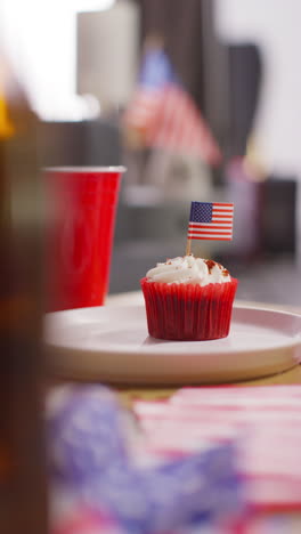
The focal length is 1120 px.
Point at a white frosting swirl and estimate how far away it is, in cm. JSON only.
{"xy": [189, 272], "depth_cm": 80.9}
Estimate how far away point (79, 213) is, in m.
0.89
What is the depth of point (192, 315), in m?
0.79
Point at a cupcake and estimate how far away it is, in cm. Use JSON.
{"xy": [188, 299], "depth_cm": 80.9}
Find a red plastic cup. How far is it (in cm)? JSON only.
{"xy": [80, 234], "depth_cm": 89.1}
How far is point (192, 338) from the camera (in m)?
0.79
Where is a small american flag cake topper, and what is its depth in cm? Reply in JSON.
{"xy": [210, 221], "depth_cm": 76.8}
